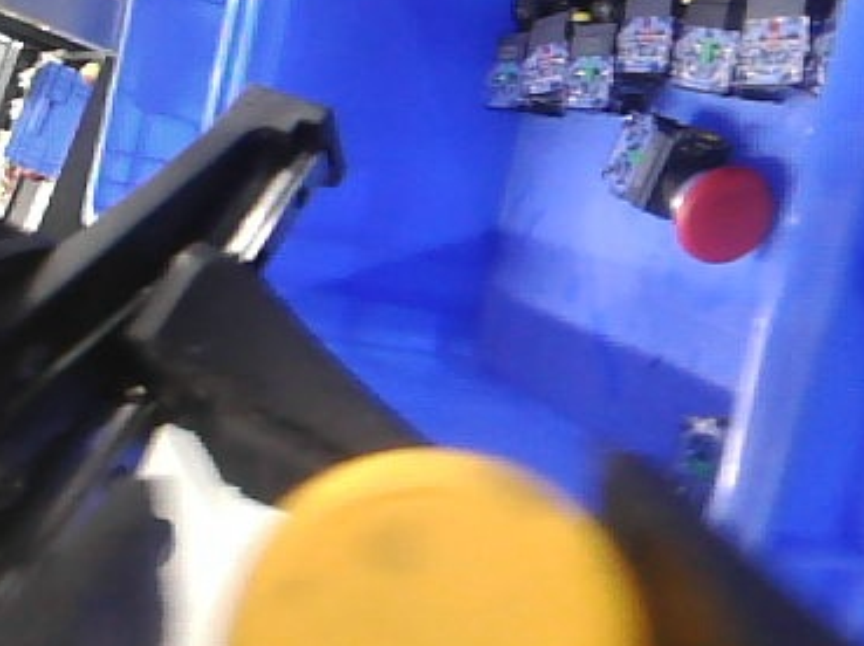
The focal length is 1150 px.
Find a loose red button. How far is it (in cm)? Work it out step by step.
Position in the image: (715, 204)
Edge pixels: (674, 232), (776, 198)
Size in pixels = √((776 - 674)² + (232 - 198)²) = 108 px
Actual size ≈ 3.9 cm
Depth = focal length · actual size / size in pixels = 1150 · 3.9 / 108 = 41.5 cm
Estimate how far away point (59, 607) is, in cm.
8.7
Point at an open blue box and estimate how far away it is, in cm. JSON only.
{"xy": [408, 55], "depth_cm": 59.5}
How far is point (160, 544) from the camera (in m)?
0.10
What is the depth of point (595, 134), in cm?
55.9
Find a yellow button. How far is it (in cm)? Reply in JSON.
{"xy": [434, 635], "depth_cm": 9.9}
